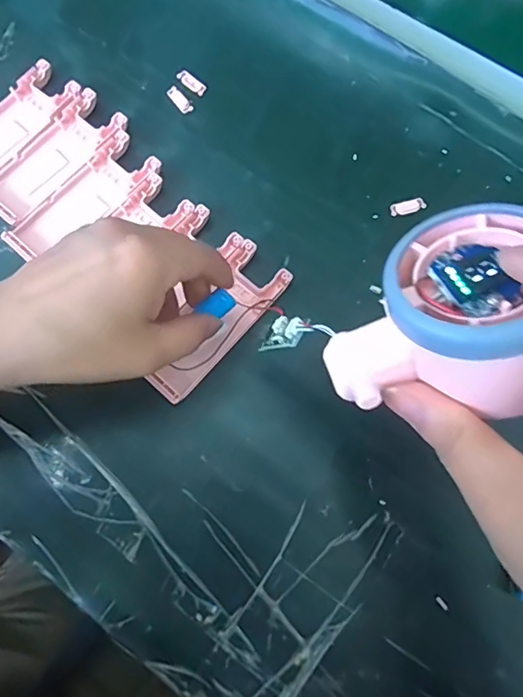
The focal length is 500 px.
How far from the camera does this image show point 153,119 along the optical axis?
0.338 metres

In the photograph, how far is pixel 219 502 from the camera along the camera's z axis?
0.939 ft

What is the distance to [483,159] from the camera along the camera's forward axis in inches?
13.23

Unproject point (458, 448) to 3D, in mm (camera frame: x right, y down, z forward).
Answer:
(64, 32, 167)

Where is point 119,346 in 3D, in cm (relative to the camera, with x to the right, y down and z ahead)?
(-6.1, -0.1, 21.2)

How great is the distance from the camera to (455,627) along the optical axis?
27.4cm

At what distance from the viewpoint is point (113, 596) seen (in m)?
0.272

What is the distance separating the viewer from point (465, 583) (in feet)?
0.915

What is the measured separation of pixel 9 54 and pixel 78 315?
0.280 m

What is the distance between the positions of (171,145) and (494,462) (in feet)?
0.921

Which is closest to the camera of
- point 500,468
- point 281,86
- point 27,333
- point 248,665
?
point 500,468

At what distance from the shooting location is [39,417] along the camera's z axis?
11.63 inches

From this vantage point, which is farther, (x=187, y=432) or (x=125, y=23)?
(x=125, y=23)

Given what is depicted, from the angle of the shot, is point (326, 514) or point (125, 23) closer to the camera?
point (326, 514)

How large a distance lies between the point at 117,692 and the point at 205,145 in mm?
346

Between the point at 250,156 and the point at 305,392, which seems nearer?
the point at 305,392

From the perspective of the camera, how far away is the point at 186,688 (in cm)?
26.6

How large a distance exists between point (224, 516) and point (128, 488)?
0.057m

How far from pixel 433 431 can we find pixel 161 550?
0.579 ft

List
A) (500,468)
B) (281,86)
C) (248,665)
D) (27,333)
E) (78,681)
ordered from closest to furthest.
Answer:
1. (500,468)
2. (27,333)
3. (248,665)
4. (78,681)
5. (281,86)

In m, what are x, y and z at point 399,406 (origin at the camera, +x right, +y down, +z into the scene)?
(0.048, 0.020, 0.176)

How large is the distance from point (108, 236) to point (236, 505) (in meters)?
0.165

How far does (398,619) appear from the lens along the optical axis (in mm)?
276
